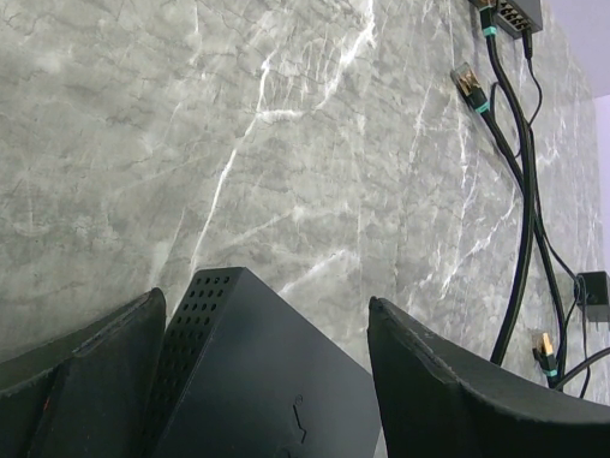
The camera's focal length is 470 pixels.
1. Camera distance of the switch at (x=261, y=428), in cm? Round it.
around 15 cm
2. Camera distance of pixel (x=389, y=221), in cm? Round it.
around 27 cm
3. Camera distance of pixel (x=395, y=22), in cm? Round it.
around 30 cm
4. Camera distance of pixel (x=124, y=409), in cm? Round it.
around 11 cm
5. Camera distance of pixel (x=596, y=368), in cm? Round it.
around 62 cm
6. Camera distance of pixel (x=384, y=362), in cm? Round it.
around 12 cm
